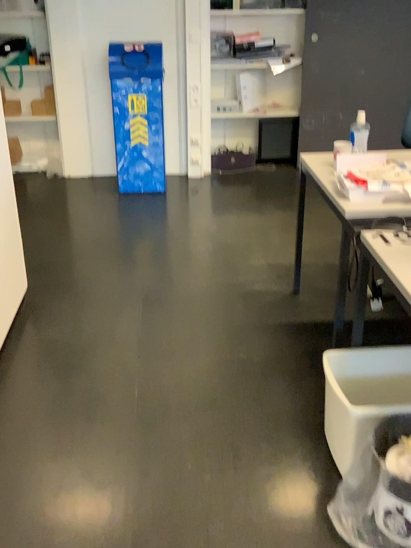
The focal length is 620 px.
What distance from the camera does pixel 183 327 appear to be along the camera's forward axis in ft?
9.68

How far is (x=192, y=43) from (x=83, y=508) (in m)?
3.72

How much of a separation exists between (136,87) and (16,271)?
200 cm

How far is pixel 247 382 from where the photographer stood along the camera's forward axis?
8.33ft

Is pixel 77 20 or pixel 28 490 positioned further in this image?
pixel 77 20

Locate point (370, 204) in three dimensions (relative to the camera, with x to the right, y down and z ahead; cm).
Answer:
(61, -26, 228)

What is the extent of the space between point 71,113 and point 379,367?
11.8 feet

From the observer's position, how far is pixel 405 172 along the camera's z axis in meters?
2.58

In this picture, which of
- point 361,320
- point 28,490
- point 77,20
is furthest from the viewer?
point 77,20

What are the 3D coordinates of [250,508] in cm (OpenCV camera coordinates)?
(14, 72, 197)

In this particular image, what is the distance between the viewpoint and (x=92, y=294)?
10.7 ft

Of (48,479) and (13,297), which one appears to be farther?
(13,297)

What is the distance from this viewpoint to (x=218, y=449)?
220 centimetres

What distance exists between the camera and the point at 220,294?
3245 mm

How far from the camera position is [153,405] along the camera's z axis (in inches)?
95.3

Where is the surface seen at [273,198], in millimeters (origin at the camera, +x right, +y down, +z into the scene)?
(509, -564, 4614)

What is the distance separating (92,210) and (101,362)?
1963 millimetres

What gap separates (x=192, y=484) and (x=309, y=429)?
1.60 ft

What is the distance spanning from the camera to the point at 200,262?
11.9 ft

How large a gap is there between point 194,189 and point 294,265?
6.07 ft

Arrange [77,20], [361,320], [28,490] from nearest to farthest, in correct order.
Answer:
[28,490] < [361,320] < [77,20]

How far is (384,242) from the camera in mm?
1984
